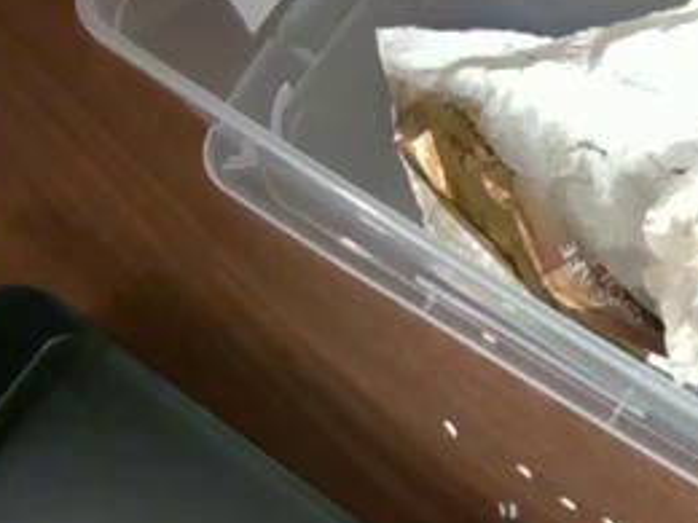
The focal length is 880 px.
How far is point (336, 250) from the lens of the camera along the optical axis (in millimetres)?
369

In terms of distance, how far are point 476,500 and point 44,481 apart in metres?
0.172

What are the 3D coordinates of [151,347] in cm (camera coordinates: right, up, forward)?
(-7.8, -3.6, 37.7)

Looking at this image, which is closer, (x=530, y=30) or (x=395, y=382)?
(x=395, y=382)

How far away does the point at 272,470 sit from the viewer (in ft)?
1.138

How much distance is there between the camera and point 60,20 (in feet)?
1.449

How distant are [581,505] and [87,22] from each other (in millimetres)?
235

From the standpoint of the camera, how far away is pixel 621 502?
0.311 m

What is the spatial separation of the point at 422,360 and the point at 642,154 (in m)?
0.121

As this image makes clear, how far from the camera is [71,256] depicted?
0.400 meters

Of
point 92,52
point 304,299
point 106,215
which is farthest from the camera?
point 92,52

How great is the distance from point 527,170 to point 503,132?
0.060 ft

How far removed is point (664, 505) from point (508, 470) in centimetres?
6.1

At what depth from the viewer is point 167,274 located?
387mm

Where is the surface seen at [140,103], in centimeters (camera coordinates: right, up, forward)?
(-8.8, 6.8, 41.7)

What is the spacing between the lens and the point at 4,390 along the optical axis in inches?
15.05

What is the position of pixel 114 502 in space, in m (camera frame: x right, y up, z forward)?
(-0.090, -0.095, 0.359)

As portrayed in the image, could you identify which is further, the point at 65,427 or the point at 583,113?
the point at 65,427

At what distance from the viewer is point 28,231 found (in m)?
0.409

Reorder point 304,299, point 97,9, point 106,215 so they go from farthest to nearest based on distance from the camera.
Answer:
point 106,215, point 304,299, point 97,9

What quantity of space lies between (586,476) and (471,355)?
0.216ft

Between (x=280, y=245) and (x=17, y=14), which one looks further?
(x=17, y=14)

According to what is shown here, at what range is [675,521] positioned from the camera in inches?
11.95
